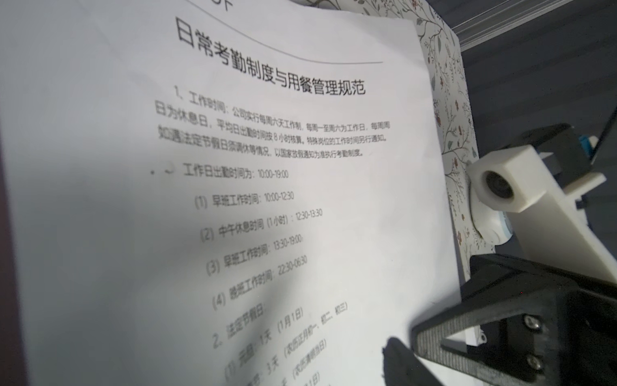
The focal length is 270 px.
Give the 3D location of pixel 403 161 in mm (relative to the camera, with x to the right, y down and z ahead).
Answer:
(62, -20, 193)

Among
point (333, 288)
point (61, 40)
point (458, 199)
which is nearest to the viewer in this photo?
point (61, 40)

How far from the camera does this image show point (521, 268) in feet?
0.605

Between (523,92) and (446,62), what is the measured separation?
221mm

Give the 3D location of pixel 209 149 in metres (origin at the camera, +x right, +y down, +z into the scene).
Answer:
(-0.038, -0.015, 0.100)

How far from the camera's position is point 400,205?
0.623 ft

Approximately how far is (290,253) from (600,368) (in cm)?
17.5

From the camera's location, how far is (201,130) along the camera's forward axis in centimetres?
9.9

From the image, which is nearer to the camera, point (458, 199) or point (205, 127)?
point (205, 127)

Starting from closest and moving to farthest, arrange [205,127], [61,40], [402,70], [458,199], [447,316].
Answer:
[61,40]
[205,127]
[447,316]
[402,70]
[458,199]

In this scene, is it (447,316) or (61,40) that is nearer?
(61,40)

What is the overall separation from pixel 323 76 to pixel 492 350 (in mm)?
190

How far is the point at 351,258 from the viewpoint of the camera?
157 millimetres

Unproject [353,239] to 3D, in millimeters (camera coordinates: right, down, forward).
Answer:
(25, 25, 161)

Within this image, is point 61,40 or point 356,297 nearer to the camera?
point 61,40

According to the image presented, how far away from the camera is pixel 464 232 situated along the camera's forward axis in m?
0.414

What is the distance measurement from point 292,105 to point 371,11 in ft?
0.629

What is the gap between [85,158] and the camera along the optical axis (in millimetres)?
71

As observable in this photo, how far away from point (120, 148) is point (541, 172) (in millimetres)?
203

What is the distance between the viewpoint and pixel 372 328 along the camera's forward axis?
0.529 feet

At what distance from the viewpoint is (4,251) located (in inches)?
2.49

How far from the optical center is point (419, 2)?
39.7 cm

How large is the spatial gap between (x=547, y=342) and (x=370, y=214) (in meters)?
0.114
